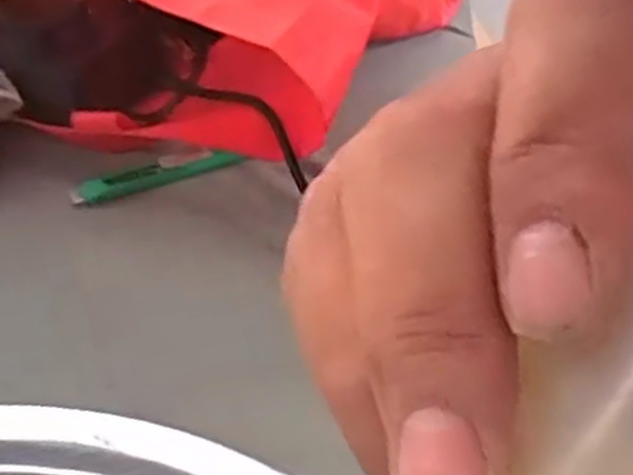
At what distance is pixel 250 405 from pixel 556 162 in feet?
0.895

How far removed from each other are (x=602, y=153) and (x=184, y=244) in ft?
1.099

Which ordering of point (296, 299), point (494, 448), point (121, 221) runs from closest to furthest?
point (494, 448) → point (296, 299) → point (121, 221)

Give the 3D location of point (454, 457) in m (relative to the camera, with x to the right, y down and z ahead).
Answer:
(0.018, 0.028, 0.126)

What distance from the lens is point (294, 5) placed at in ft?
1.417

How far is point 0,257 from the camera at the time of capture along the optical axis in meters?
0.433

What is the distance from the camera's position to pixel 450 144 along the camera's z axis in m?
0.133

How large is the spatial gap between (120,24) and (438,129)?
0.374 metres

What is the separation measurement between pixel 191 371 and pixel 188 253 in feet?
0.225

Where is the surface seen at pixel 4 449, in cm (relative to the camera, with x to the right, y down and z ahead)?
(-9.5, 6.4, 29.5)

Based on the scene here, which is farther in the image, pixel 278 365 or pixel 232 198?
pixel 232 198

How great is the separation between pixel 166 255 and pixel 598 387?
0.328 metres

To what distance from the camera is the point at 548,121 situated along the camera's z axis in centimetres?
12.5

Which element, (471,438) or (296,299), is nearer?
(471,438)

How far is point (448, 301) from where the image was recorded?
129 mm

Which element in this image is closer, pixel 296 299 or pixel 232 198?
pixel 296 299

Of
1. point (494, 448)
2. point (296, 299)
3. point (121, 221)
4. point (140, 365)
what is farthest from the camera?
point (121, 221)

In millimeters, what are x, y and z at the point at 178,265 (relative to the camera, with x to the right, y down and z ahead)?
(-61, 12, 430)

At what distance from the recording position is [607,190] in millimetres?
122

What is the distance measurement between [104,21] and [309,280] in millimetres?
332

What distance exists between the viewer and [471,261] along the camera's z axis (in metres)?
0.130

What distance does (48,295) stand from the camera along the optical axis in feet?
1.351

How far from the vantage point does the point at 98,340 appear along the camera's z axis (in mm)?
394
